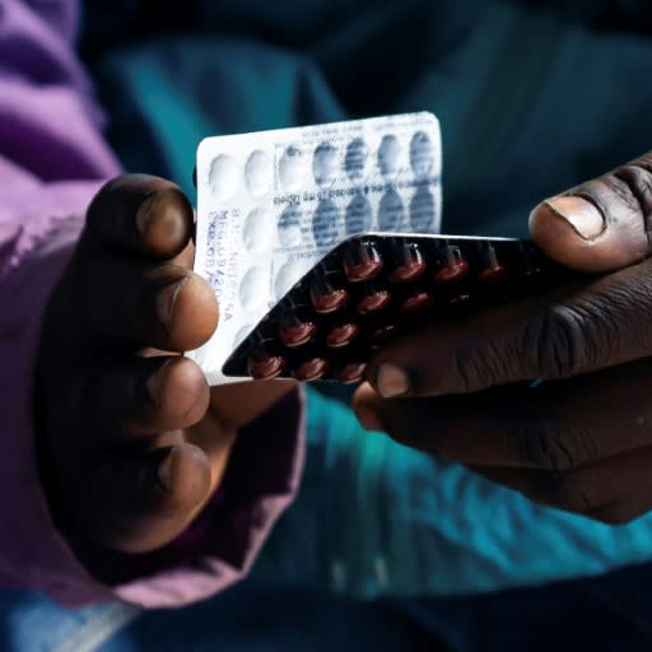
1. What depth does the camera see the blister pack at [385, 299] at? Reply in plain English.
The camera is 39.2 cm from the blister pack at [385, 299].
2. Tell me the distance from the viewpoint to the white blister pack at [303, 208]. Reply in plain English.
Maybe 40.6 cm.
